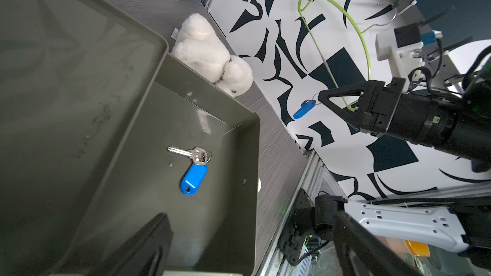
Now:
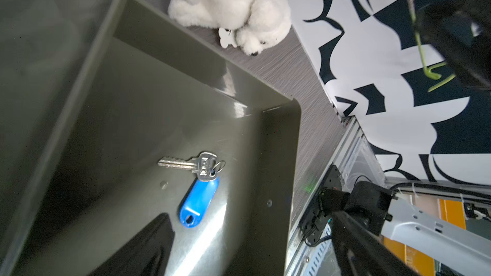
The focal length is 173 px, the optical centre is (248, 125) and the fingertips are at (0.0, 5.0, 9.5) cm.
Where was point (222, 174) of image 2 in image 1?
[209, 163]
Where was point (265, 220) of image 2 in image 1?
[241, 194]
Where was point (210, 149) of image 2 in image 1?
[201, 146]
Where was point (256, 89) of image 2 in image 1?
[231, 107]
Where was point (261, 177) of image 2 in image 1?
[237, 169]
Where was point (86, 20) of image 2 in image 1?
[145, 68]
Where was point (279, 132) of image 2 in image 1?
[246, 138]
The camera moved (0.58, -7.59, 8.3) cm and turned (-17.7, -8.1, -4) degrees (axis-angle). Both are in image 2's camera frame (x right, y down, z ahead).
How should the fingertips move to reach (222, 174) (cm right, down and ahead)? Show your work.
Match in image 1: (209, 163)
Lens distortion: small
Corrected for the turn = (209, 163) rotated by (17.7, 8.1, 4) degrees = (234, 107)
Parallax in y = 107 - 174 = -67 px
Pixels from centre = 107 - 125 = -18 px
Depth = (focal length · move down - pixels from centre · move ahead) / parallax = (173 · (-7.59) - (-18) · 8.3) / (-67) = (-1313.07 - (-149.4)) / (-67) = -1163.67 / (-67) = 17.4 cm
Right of the camera ≈ -2.7 cm
Down from the camera ≈ 4.6 cm
Offset = (right, down, depth) - fingertips = (-2.7, 4.6, 17.4) - (0.0, 5.0, 9.5) = (-2.7, -0.4, 7.9) cm
If I closed now, would that point be between the fingertips? no
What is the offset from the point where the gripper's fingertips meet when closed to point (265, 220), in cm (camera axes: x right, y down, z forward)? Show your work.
Match in image 1: (241, 194)
Lens distortion: small
Corrected for the turn = (241, 194) rotated by (17.7, 8.1, 4) degrees = (263, 138)
Parallax in y = 138 - 220 = -82 px
Pixels from centre = 138 - 125 = 13 px
Depth = (focal length · move down - pixels from centre · move ahead) / parallax = (173 · (-7.59) - 13 · 8.3) / (-82) = (-1313.07 - 107.9) / (-82) = -1420.97 / (-82) = 17.3 cm
Right of the camera ≈ 1.6 cm
Down from the camera ≈ 8.9 cm
Offset = (right, down, depth) - fingertips = (1.6, 8.9, 17.3) - (0.0, 5.0, 9.5) = (1.6, 3.9, 7.8) cm
If I closed now, would that point be between the fingertips? no
